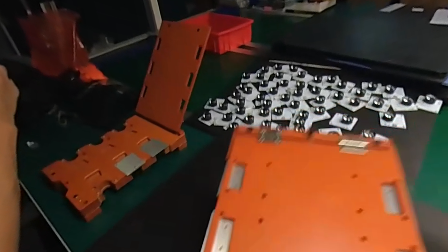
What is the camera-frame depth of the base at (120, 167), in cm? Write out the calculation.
Edge pixels: (78, 210), (183, 130)
True span parallel to the image plane ≈ 27.9 cm
Span in pixels = √((183 - 78)² + (210 - 130)²) = 132 px
Focal length ≈ 260 px
Distance = focal length × true span / span in pixels = 260 × 27.9 / 132 = 55.0 cm
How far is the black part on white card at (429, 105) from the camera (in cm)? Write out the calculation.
Edge pixels: (416, 99), (441, 106)
True span parallel to the image plane ≈ 5.8 cm
Span in pixels = √((441 - 416)² + (106 - 99)²) = 26 px
Distance = focal length × true span / span in pixels = 260 × 5.8 / 26 = 58.0 cm
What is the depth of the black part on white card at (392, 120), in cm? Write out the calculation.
Edge pixels: (379, 117), (405, 121)
True span parallel to the image plane ≈ 5.8 cm
Span in pixels = √((405 - 379)² + (121 - 117)²) = 26 px
Distance = focal length × true span / span in pixels = 260 × 5.8 / 26 = 58.0 cm
